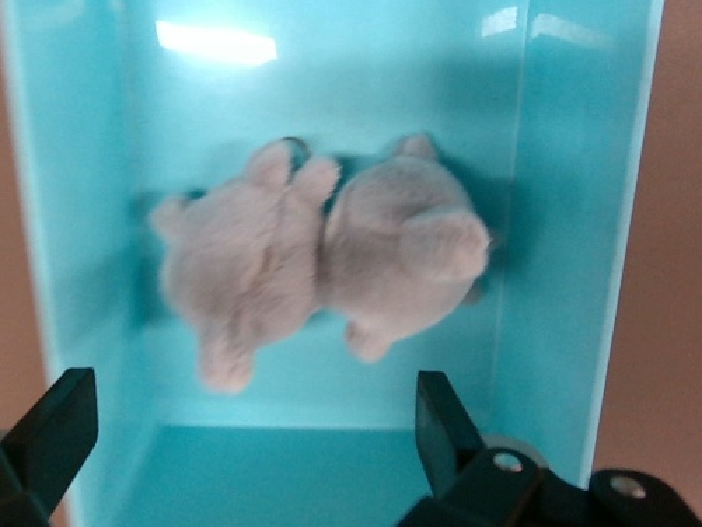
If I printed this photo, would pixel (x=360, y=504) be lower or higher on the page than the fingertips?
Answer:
In the photo, pixel (x=360, y=504) appears lower than the fingertips.
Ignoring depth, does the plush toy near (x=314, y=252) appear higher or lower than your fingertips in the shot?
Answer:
In the shot, the plush toy near (x=314, y=252) appears higher than the fingertips.
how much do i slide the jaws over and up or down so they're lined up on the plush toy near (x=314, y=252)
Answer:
The gripper is lined up with the plush toy near (x=314, y=252) once it moves 22 mm right and 26 mm up.
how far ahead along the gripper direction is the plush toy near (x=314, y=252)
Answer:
In the gripper's forward direction, the gap from the tips to the plush toy near (x=314, y=252) measures 102 mm.
